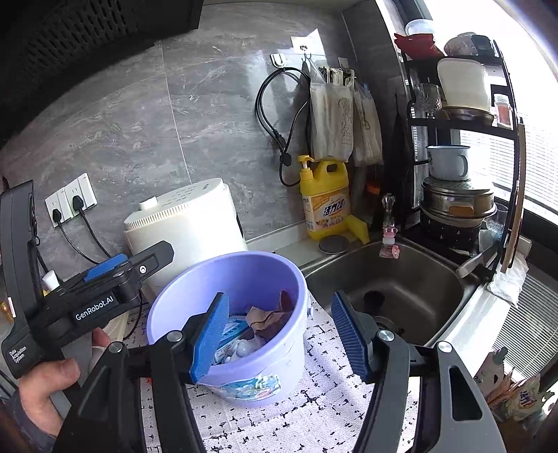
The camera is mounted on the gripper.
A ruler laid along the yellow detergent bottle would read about 21 centimetres.
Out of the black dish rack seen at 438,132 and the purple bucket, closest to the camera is the purple bucket.
